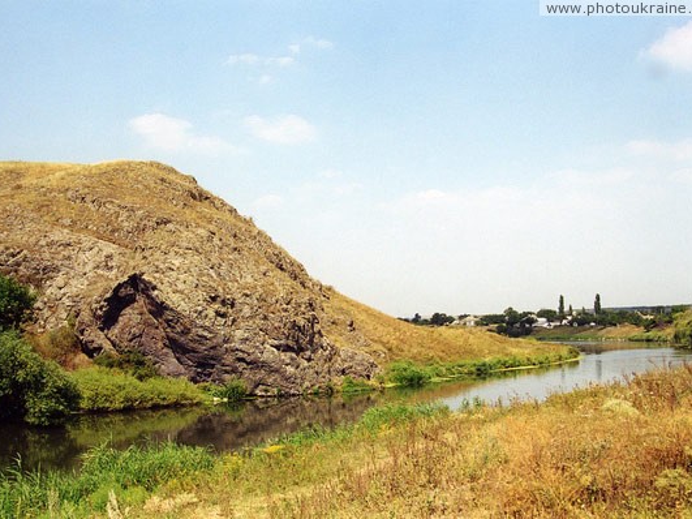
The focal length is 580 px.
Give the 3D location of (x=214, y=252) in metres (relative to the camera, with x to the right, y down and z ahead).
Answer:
(-13.69, -0.73, 59.80)

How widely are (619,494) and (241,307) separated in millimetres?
47651

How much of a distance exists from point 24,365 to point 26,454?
11310mm

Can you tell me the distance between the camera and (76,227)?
2449 inches

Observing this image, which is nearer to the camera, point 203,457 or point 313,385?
point 203,457

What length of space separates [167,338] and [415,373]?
80.8 ft

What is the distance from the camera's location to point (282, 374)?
5161 centimetres

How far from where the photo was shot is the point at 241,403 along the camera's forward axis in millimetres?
46222

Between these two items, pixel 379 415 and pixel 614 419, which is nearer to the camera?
pixel 614 419

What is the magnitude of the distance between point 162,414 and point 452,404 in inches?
788

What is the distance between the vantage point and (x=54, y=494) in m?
10.3

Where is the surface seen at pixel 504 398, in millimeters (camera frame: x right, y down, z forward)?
(9444, 8259, 34487)

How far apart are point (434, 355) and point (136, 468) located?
59.3m

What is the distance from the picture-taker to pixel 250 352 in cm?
5100

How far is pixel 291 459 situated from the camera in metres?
15.4

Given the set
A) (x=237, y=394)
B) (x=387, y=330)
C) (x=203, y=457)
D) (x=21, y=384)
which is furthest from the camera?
(x=387, y=330)

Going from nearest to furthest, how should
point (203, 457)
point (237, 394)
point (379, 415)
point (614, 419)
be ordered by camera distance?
point (614, 419) → point (203, 457) → point (379, 415) → point (237, 394)

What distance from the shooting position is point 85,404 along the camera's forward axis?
39609mm

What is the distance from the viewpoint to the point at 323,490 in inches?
446

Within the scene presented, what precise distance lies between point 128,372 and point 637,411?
4175cm

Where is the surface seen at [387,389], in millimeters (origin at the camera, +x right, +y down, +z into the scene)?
(3948, 12337, 54969)

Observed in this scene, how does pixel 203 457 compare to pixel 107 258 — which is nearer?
pixel 203 457

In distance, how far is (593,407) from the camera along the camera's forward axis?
15.8m
